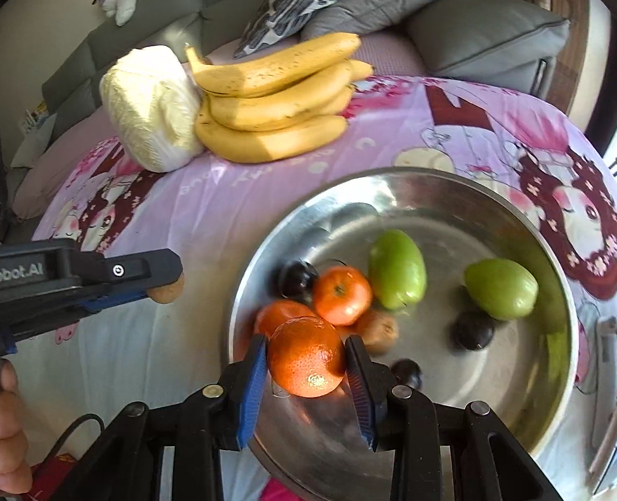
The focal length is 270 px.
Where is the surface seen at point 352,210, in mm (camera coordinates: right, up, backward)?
(34, 31, -200)

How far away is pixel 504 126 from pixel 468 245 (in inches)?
8.00

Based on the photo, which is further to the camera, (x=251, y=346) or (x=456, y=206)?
(x=456, y=206)

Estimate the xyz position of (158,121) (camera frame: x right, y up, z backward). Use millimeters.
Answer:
(-154, 138, -223)

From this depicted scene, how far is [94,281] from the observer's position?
0.266 ft

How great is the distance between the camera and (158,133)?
235 millimetres

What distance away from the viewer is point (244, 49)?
1.522 feet

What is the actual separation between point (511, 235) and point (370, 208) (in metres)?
0.113

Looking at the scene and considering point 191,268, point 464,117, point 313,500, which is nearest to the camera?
point 313,500

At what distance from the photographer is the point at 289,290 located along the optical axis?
0.173 metres

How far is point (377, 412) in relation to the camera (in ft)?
0.217

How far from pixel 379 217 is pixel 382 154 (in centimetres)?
7.7

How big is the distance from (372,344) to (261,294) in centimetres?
7.9

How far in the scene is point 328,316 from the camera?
0.511ft

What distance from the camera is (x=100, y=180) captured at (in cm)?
35.9

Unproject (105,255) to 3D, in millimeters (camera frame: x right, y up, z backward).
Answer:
(-251, -1, -262)

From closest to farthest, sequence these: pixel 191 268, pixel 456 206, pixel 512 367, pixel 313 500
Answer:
pixel 313 500 → pixel 512 367 → pixel 456 206 → pixel 191 268

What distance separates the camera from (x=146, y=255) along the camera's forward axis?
0.374ft

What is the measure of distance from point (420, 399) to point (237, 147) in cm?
27.3

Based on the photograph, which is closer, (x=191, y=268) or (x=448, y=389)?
(x=448, y=389)

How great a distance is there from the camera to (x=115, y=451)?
4.2cm

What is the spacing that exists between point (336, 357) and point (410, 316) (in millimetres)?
82
